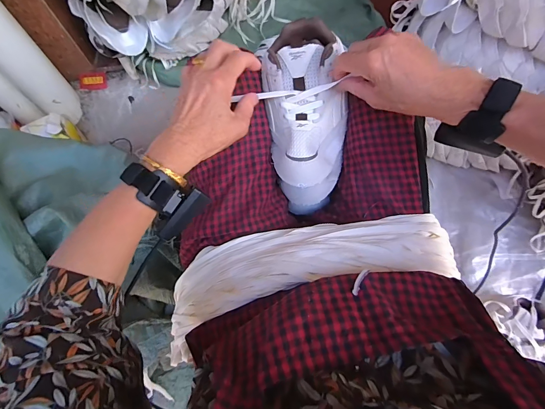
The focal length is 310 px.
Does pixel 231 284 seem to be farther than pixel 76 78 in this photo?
No

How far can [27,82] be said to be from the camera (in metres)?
0.842

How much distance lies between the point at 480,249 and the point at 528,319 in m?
0.176

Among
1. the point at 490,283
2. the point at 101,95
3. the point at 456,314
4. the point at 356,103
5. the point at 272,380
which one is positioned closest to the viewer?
the point at 272,380

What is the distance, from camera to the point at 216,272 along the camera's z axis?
0.388 meters

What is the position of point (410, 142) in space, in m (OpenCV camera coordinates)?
(0.173, -0.078, 0.384)

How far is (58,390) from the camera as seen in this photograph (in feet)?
0.703

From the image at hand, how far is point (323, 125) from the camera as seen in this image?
1.340 ft

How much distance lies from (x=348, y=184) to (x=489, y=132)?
0.171 meters

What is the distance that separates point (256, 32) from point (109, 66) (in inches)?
18.75

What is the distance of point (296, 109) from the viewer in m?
0.401

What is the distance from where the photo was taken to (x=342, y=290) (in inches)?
11.00

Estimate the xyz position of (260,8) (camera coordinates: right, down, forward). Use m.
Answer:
(-0.039, -0.630, 0.983)

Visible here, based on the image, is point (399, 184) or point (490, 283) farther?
point (490, 283)

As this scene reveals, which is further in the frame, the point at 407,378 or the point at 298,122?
the point at 298,122

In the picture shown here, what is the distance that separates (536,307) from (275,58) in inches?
27.83

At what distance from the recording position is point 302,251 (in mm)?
355

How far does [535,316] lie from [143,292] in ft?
2.473

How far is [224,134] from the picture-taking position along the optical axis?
1.107ft

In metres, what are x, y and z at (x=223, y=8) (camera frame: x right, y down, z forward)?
(-0.152, -0.616, 0.960)

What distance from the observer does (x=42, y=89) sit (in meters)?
0.860

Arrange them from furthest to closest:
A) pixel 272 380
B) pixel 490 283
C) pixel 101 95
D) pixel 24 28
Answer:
pixel 101 95
pixel 24 28
pixel 490 283
pixel 272 380

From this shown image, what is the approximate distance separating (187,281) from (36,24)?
0.868 metres
